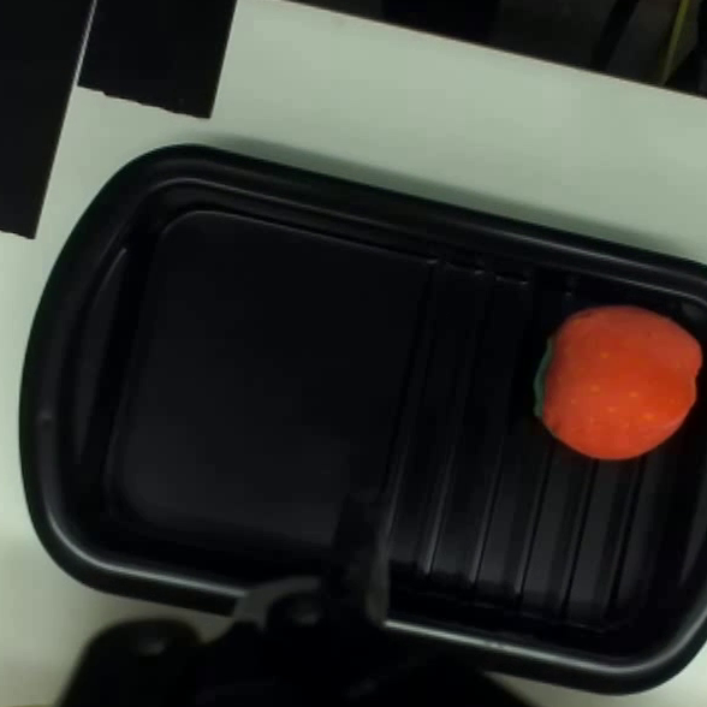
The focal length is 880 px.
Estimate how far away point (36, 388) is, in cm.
30.2
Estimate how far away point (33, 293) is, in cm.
32.8
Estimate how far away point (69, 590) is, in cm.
32.8
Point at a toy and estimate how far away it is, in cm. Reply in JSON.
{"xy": [621, 382], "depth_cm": 27.7}
